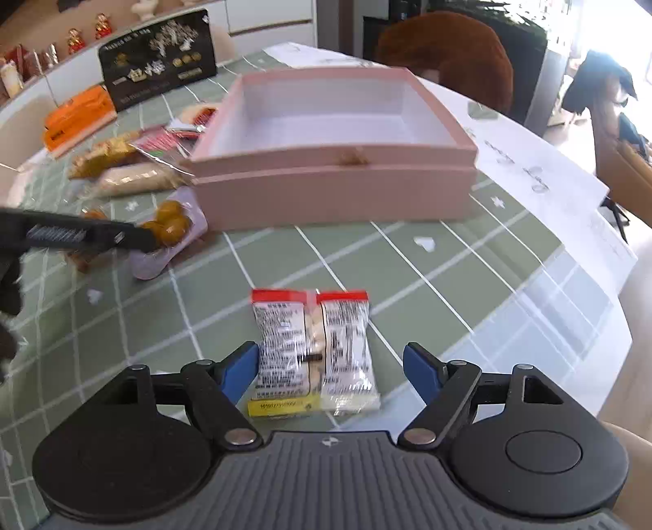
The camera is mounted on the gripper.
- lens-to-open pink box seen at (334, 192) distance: 20.4 cm
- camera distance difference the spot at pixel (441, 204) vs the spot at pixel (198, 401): 14.7 cm
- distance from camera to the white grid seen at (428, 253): 21.2 cm
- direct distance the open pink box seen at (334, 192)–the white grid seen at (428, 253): 8.0 cm
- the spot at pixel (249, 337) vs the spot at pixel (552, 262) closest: The spot at pixel (249, 337)
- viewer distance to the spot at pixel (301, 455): 5.2 cm
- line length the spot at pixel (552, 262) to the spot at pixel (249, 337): 24.3 cm
